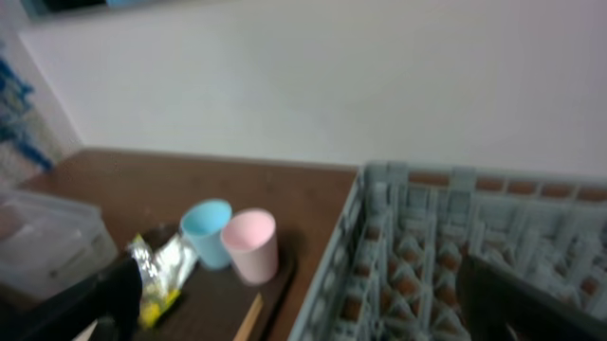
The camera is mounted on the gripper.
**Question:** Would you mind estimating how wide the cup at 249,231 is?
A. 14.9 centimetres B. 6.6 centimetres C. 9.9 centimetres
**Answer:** B

